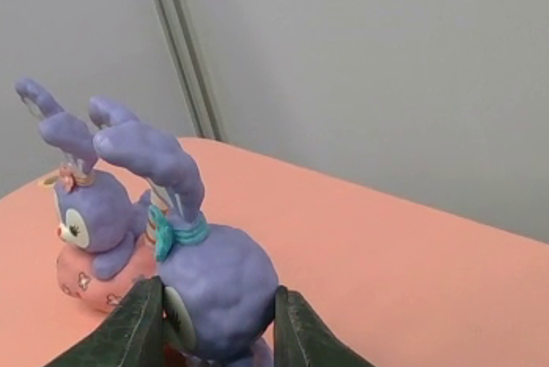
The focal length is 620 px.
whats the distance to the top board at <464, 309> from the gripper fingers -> 3.5 inches.
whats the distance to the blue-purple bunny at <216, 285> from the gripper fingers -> 0.6 inches.
